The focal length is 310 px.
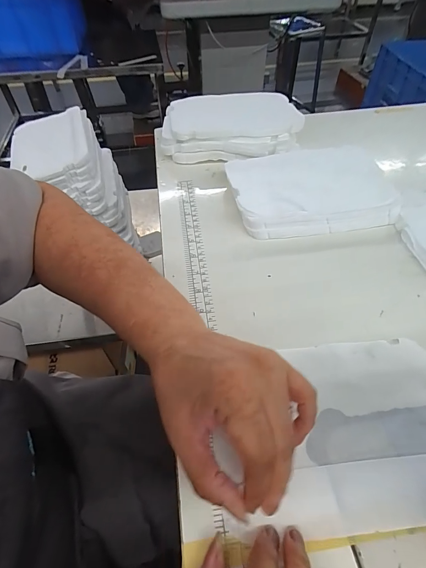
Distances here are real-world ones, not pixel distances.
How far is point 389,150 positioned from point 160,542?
699 millimetres

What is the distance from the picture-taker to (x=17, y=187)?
273 mm

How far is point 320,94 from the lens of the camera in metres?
2.32

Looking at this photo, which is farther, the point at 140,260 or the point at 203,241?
the point at 203,241

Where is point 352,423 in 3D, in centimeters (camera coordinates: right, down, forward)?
(10.9, 10.9, 23.9)

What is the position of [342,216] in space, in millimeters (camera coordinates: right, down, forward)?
(152, -79, 361)

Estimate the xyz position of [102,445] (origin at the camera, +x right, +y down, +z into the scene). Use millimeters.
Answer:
(-108, 158, 302)

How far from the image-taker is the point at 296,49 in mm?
1856

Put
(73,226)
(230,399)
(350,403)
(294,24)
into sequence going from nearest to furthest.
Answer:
(230,399) < (350,403) < (73,226) < (294,24)

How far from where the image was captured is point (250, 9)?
1.20 meters

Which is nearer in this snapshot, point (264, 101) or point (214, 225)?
point (214, 225)

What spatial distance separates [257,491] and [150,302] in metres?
0.14

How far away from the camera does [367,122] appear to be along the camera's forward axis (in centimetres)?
55.8

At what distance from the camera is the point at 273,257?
0.35 m

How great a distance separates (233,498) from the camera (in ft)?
0.57

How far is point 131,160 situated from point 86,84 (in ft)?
2.28

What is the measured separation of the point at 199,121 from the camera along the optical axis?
56.3 centimetres

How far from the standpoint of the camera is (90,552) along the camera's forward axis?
0.27 meters

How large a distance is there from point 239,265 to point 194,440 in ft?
0.64

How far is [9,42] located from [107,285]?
52.38 inches

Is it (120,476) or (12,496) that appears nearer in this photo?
(12,496)

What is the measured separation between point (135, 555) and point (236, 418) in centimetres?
27.5

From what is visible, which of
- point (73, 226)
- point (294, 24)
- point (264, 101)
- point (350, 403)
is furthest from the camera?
point (294, 24)
